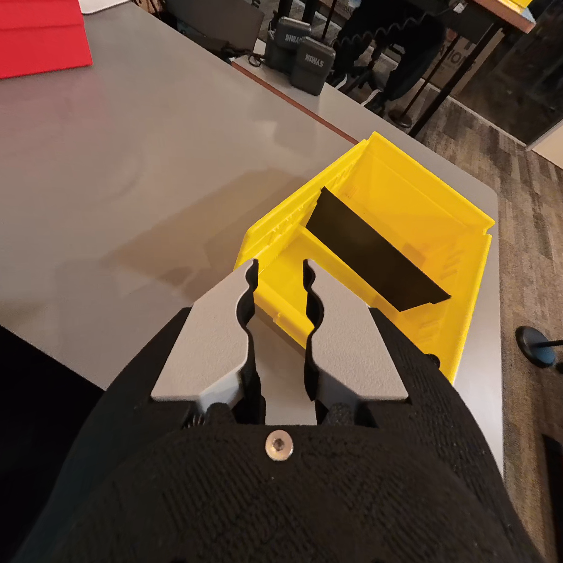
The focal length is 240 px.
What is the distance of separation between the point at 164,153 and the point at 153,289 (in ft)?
0.720

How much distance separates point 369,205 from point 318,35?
134.35 inches

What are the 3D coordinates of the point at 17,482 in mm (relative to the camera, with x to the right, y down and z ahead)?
(-199, 151, 178)

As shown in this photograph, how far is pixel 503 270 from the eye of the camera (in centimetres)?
167.3

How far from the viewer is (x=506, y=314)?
1.484 meters

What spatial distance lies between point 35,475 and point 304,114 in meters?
0.647

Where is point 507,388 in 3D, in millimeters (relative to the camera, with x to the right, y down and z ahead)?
(1175, 556, 1228)

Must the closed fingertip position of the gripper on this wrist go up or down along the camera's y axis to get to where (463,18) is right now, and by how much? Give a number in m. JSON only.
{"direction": "up", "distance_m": 1.210}

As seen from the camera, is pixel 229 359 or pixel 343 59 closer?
pixel 229 359

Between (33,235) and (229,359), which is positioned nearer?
(229,359)

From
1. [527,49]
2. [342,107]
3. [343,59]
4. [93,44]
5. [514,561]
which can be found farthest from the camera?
[527,49]

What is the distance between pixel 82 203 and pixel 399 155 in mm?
418

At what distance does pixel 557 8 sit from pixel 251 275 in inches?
167.23

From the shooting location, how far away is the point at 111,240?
10.65 inches

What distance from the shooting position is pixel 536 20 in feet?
7.646

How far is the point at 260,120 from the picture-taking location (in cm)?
44.9

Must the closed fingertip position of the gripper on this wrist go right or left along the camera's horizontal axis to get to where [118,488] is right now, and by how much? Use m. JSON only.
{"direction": "left", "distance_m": 0.030}

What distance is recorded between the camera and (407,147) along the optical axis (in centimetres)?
56.8

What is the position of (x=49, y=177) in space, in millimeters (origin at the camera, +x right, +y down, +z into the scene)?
(-278, -124, 282)

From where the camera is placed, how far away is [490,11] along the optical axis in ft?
3.397

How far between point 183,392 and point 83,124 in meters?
0.440

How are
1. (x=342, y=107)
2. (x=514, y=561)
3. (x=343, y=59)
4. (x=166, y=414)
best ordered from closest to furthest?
(x=514, y=561) < (x=166, y=414) < (x=342, y=107) < (x=343, y=59)

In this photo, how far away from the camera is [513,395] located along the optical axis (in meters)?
1.219

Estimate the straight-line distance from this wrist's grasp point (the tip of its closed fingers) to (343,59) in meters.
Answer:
1.855

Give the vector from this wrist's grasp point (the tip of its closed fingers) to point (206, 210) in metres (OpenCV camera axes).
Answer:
(-0.103, -0.084, 0.173)

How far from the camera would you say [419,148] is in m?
0.580

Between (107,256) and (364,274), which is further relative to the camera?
(364,274)
